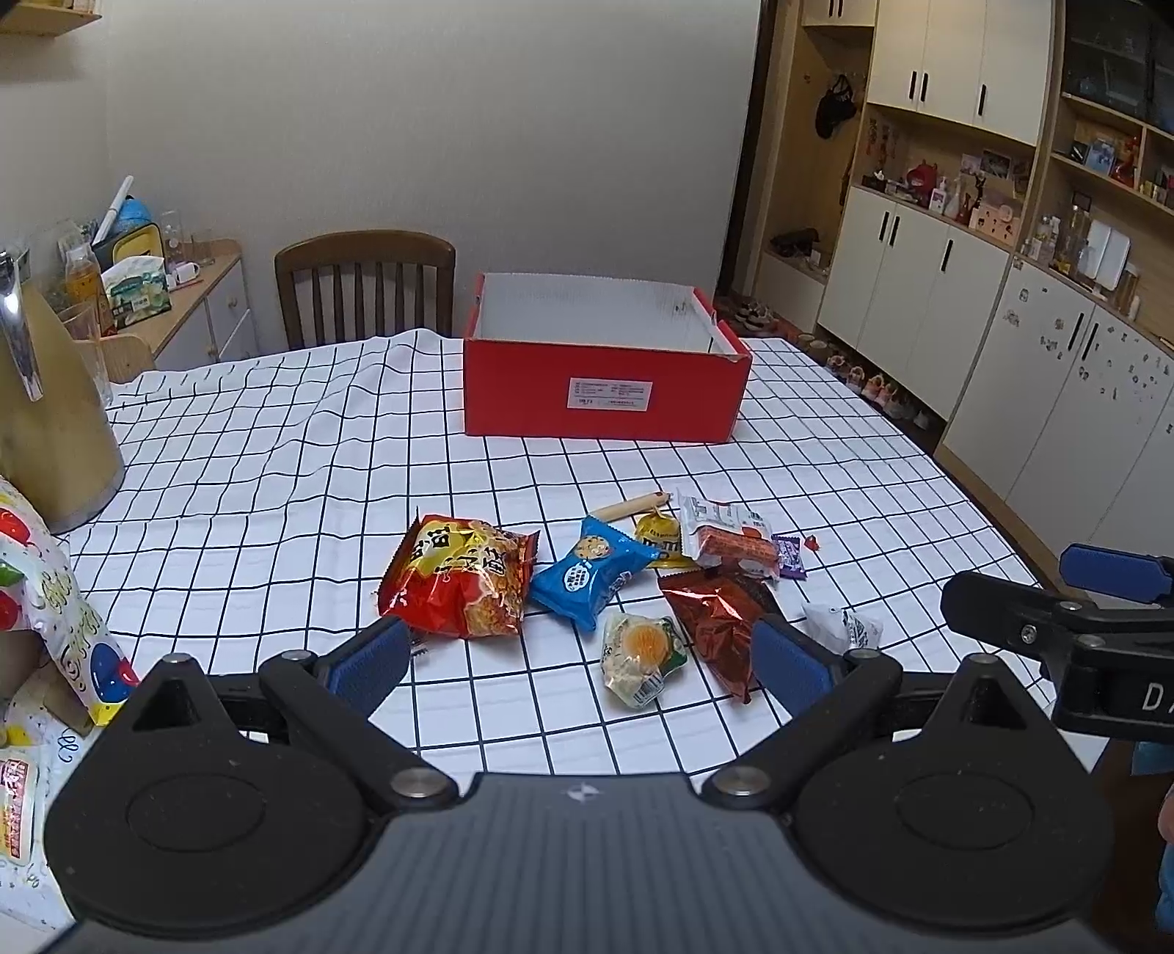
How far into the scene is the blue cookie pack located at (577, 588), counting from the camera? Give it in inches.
15.0 in.

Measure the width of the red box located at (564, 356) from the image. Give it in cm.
28.0 cm.

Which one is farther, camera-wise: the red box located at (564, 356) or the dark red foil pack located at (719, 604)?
The red box.

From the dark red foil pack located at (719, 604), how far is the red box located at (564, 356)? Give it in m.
0.274 m.

